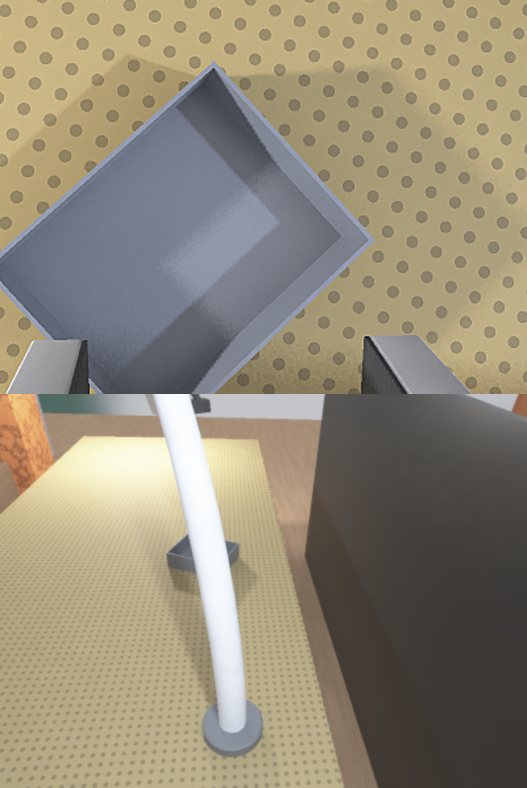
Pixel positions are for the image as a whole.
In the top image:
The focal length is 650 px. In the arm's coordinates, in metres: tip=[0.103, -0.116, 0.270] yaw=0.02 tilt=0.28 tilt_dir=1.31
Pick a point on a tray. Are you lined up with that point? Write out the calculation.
Tray: pixel (181, 255)
Going straight down, the gripper lands at: (153, 266)
Gap right in the image ≈ 0.014 m
Gap up in the image ≈ 0.006 m
Image right, in the arm's axes = (cos(yaw), sin(yaw)) = (cos(0.02), sin(0.02)) = (1.000, 0.020)
Image up, in the arm's axes = (-sin(yaw), cos(yaw)) = (-0.020, 1.000)
Move = gap right · image right + gap up · image up = 0.014 · (1.000, 0.020) + 0.006 · (-0.020, 1.000) = (0.014, 0.006) m
New position = tip + move = (0.103, -0.116) + (0.014, 0.006) = (0.117, -0.110) m
Length of the move = √(0.014² + 0.006²) = 0.015 m
Lined up (within 0.02 m)? 0.015 < 0.02, so yes
